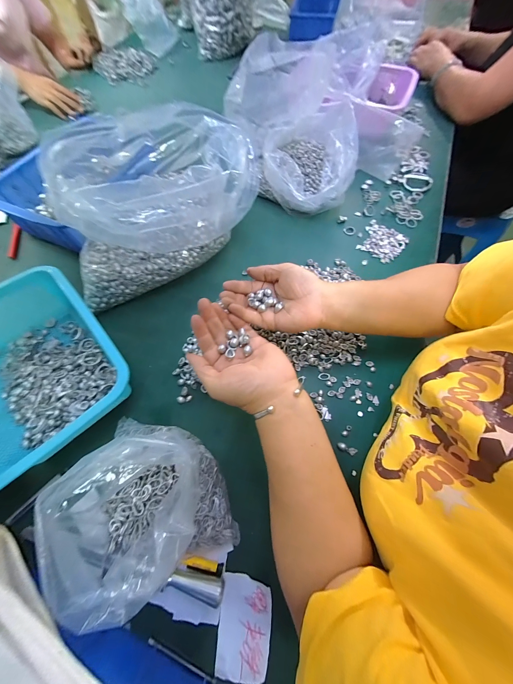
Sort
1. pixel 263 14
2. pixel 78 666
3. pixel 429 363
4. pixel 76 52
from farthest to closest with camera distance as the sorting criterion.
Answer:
1. pixel 263 14
2. pixel 76 52
3. pixel 429 363
4. pixel 78 666

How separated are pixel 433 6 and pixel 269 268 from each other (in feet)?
4.19

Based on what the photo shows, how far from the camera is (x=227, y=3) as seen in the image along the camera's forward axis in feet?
2.34

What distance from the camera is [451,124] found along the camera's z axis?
1.950 ft

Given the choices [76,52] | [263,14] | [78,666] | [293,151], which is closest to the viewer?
[78,666]

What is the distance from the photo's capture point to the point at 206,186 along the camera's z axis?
0.31m

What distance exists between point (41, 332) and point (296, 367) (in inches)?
16.42

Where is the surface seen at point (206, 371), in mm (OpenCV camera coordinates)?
(-52, 31, 236)

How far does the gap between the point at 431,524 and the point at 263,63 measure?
75.7cm

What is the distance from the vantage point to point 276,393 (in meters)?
0.21

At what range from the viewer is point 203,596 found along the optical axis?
0.770 feet

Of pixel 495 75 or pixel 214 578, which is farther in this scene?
pixel 495 75

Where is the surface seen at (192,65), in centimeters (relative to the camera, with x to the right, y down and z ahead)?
(-22.0, -95.9, 79.5)

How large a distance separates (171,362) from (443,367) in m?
0.34

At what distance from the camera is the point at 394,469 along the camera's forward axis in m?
0.20

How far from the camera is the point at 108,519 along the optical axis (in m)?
0.25

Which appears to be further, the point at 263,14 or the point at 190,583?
the point at 263,14

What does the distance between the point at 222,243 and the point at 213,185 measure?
0.446 feet

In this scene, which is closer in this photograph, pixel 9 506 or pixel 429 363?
pixel 429 363

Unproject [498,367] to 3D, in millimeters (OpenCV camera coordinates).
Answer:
(186, 20, 176)

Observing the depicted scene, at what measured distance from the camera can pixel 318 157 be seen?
462 mm

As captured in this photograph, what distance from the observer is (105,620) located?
189mm

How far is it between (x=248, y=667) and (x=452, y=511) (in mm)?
263
